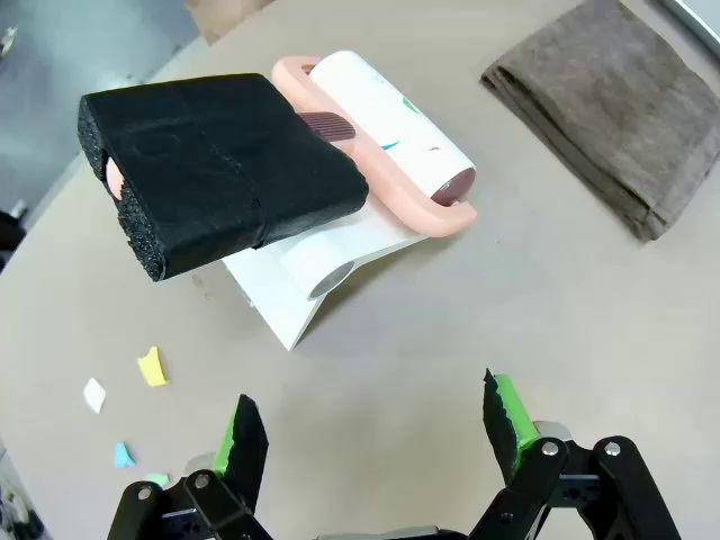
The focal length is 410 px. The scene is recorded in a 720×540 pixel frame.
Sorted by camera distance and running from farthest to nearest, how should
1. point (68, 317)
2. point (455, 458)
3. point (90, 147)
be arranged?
point (68, 317)
point (455, 458)
point (90, 147)

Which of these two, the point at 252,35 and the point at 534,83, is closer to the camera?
the point at 534,83

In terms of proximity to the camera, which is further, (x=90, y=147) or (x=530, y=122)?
(x=530, y=122)

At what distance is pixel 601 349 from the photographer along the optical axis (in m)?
0.223

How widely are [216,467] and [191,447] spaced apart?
17.8 centimetres

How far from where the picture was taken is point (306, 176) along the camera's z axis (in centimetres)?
13.6

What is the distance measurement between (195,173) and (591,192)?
23.4 centimetres

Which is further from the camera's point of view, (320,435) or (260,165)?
(320,435)

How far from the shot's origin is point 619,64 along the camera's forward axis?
0.239 meters

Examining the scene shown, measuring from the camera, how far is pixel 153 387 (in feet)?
0.830

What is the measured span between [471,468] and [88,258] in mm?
319

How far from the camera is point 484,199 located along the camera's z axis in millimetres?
241

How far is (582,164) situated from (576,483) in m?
0.213

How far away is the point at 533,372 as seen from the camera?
0.745 ft

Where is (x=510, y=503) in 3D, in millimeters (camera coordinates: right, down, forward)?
(31, 47, 77)

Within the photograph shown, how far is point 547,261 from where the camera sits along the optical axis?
0.763 ft

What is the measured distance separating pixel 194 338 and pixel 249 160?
0.166m

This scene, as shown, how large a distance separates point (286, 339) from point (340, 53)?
6.58 inches

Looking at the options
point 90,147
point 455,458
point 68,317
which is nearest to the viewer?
point 90,147

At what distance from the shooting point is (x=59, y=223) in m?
0.279

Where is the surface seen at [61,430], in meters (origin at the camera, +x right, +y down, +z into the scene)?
(-0.259, 0.118, 0.260)

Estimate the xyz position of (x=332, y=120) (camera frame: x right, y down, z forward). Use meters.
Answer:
(-0.016, -0.077, 0.172)

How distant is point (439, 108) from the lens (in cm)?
25.1
